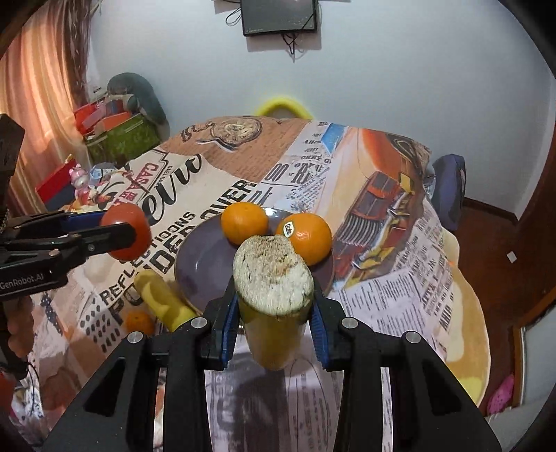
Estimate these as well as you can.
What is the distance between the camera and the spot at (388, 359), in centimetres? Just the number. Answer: 5.8
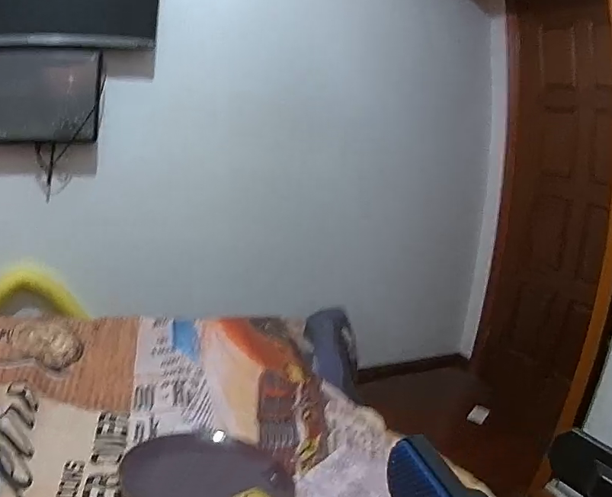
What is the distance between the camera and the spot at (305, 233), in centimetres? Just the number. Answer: 179.2
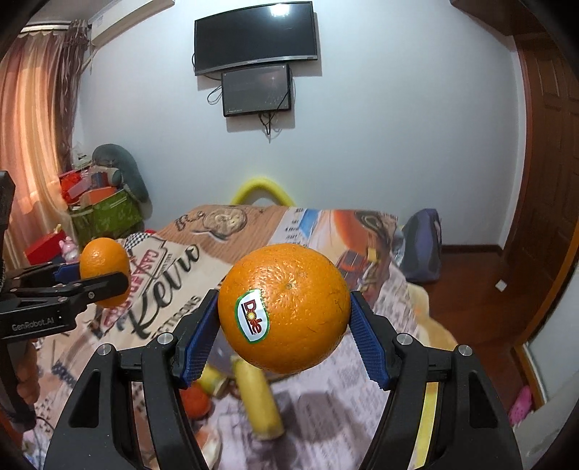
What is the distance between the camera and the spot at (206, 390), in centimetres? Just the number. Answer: 22.7
